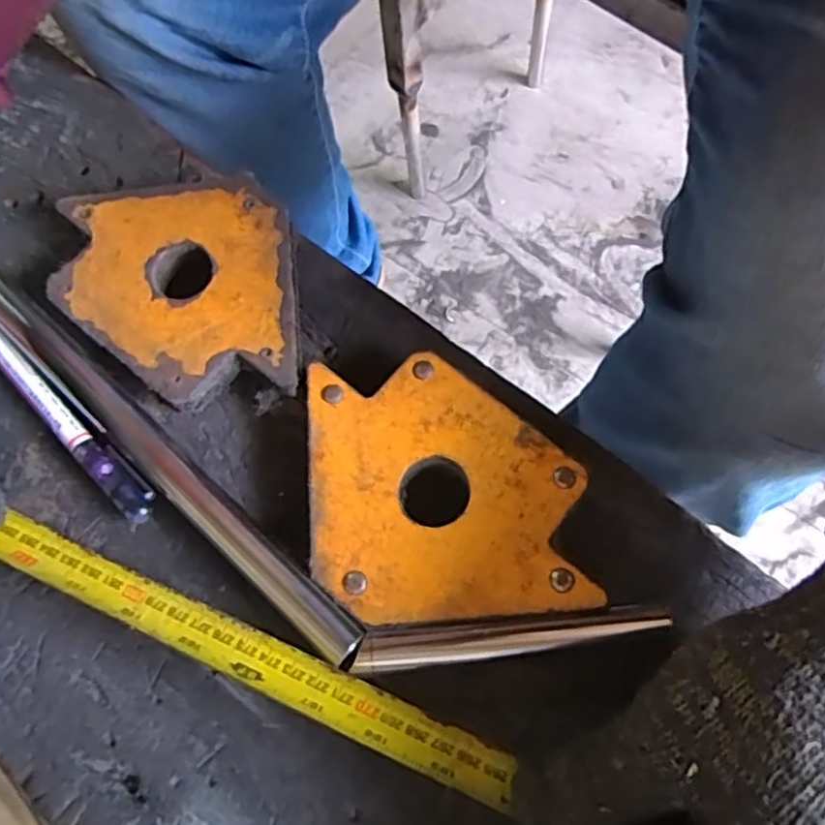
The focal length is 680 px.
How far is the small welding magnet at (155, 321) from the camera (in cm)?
31.1
